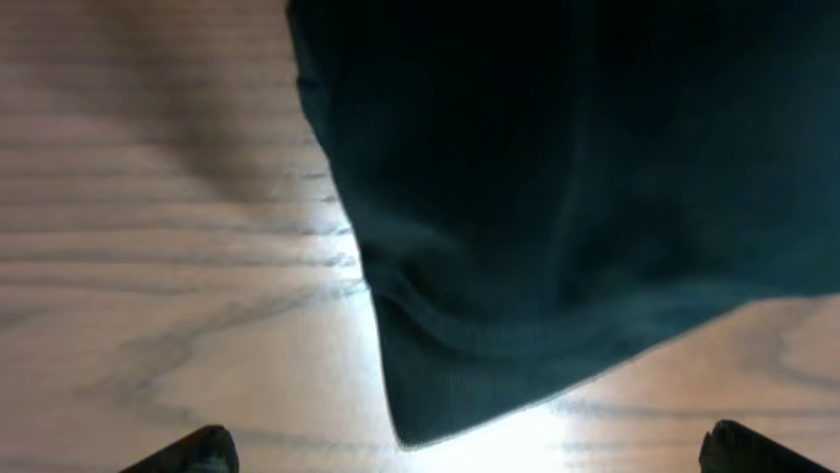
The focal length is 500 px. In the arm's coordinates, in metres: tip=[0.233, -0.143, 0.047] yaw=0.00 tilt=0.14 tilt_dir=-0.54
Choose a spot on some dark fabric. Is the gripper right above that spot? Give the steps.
Dark fabric: at (623, 166)
Where the gripper would land: (444, 297)
Error right in the image ≈ 0.046 m
Error up in the image ≈ 0.037 m
Image right, in the arm's axes = (cos(yaw), sin(yaw)) = (cos(0.00), sin(0.00)) = (1.000, 0.000)
Image up, in the arm's axes = (-sin(yaw), cos(yaw)) = (0.000, 1.000)
Move = error right × image right + error up × image up = 0.046 × (1.000, 0.000) + 0.037 × (0.000, 1.000) = (0.046, 0.037) m
New position = tip + move = (0.233, -0.143) + (0.046, 0.037) = (0.279, -0.106) m
Distance to move = √(0.046² + 0.037²) = 0.059 m
Lined up (within 0.02 m)? 0.059 ≥ 0.02, so no
